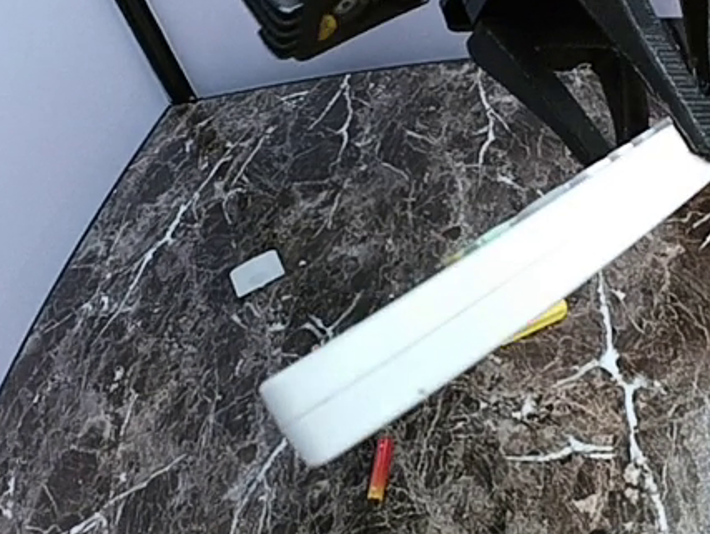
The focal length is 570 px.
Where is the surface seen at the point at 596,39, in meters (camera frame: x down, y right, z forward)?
(-0.084, 0.089, 0.186)

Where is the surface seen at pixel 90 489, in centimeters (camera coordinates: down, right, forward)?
(18.8, -22.4, 42.3)

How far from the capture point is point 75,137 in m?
0.689

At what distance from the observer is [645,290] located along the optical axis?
390 mm

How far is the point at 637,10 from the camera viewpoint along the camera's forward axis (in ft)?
0.404

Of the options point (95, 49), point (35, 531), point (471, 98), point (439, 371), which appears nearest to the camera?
point (439, 371)

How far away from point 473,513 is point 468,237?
23.4 centimetres

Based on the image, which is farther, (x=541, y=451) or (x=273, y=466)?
(x=273, y=466)

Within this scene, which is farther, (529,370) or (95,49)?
(95,49)

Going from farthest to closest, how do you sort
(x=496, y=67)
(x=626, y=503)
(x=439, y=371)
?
(x=626, y=503)
(x=496, y=67)
(x=439, y=371)

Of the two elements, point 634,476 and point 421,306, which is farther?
point 634,476

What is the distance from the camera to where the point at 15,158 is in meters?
0.598

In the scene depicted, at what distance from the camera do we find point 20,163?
608 mm

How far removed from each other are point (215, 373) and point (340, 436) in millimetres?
385

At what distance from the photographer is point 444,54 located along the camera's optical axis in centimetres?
71.9

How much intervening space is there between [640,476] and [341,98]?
53.7 centimetres

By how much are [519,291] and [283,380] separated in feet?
0.163

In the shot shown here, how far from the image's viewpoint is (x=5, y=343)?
579 mm

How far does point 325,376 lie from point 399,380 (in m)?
0.014

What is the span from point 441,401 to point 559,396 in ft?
0.269

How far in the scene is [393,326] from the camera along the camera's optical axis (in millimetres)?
108

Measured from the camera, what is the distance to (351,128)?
0.632 meters

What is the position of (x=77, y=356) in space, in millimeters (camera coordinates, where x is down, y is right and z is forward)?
(91, -283, 530)
